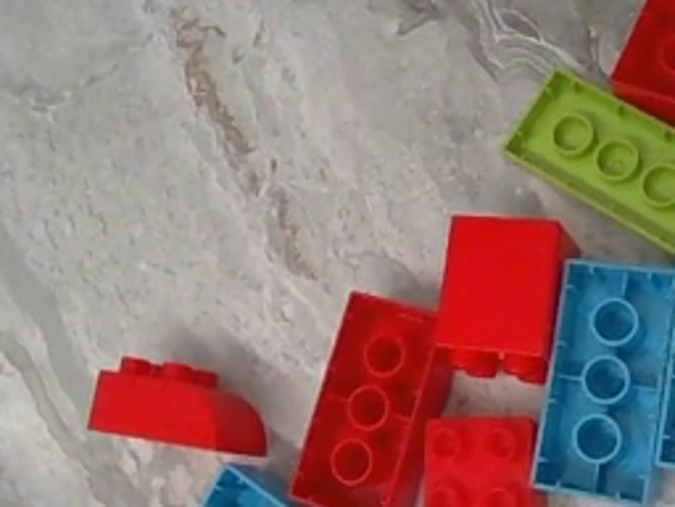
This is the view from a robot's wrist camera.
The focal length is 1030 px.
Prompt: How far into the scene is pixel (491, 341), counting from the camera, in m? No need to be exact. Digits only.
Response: 0.28

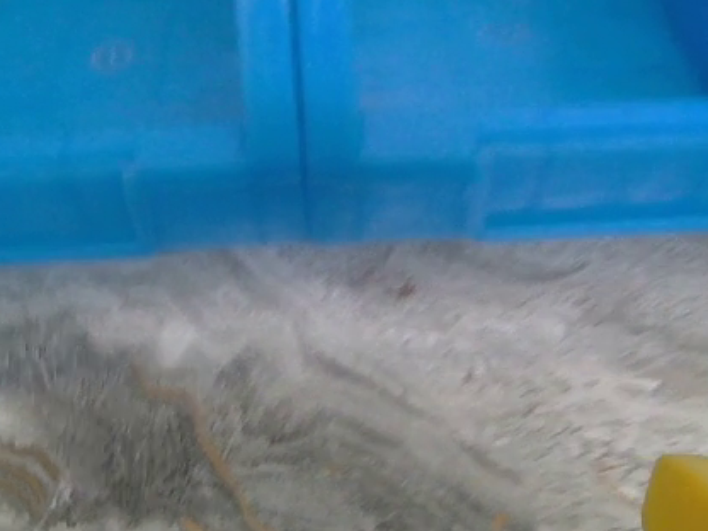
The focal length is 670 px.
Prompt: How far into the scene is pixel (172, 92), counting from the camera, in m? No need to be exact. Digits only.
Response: 0.24

